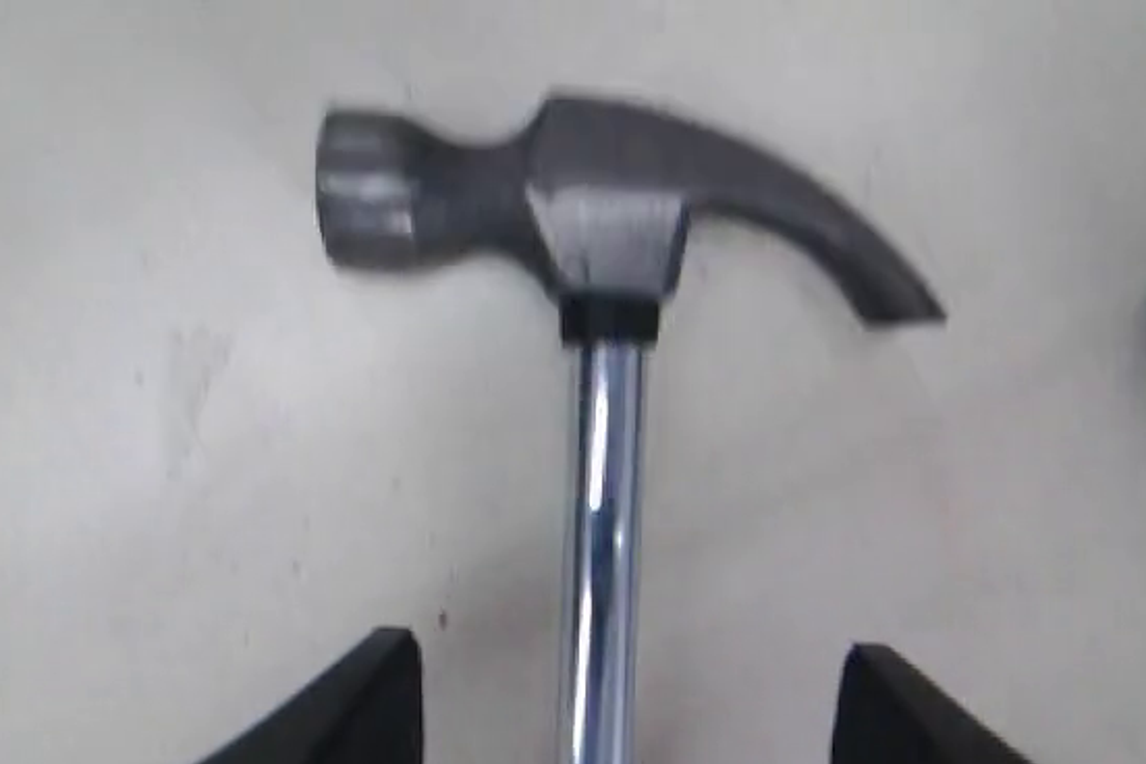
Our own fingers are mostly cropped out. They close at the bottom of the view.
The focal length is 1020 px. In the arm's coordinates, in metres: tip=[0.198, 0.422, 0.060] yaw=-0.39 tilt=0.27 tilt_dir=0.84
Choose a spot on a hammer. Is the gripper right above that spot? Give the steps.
Hammer: pixel (592, 196)
Where the gripper would land: (583, 629)
Gap right in the image ≈ -0.001 m
Gap up in the image ≈ 0.069 m
Image right, in the arm's axes = (cos(yaw), sin(yaw)) = (cos(-0.39), sin(-0.39)) = (0.925, -0.380)
Image up, in the arm's axes = (-sin(yaw), cos(yaw)) = (0.380, 0.925)
Move = gap right × image right + gap up × image up = -0.001 × (0.925, -0.380) + 0.069 × (0.380, 0.925) = (0.025, 0.064) m
Target = tip + move = (0.198, 0.422) + (0.025, 0.064) = (0.223, 0.486) m
Length of the move = √(0.025² + 0.064²) = 0.069 m
Lined up (within 0.02 m)? 0.069 ≥ 0.02, so no
